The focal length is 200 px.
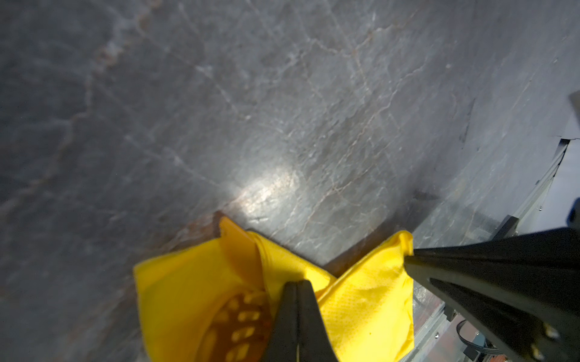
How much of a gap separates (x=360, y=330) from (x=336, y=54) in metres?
0.14

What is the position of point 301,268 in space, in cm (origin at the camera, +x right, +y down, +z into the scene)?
(0.3, 3.9, 9.4)

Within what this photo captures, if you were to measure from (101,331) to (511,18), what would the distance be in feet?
0.84

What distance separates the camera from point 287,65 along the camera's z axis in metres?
0.07

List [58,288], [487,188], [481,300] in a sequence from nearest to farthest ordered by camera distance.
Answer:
[58,288], [481,300], [487,188]

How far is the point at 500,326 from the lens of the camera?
11.3 centimetres

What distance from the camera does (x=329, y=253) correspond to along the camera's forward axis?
111mm

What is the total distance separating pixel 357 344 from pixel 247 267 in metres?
0.10

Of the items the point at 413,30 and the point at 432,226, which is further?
the point at 432,226

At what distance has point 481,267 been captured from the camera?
106 mm

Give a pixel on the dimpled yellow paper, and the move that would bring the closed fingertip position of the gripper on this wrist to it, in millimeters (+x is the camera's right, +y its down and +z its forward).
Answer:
(364, 307), offset (44, 22, 29)

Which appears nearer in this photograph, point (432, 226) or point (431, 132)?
point (431, 132)

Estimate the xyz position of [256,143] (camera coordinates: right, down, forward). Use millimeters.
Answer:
(-13, -11, 70)

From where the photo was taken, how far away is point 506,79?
15.8cm

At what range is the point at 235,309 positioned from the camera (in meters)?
0.08

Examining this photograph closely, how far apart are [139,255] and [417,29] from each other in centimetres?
13.6

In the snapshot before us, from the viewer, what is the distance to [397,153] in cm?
11.4

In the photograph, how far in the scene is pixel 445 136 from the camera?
135 mm
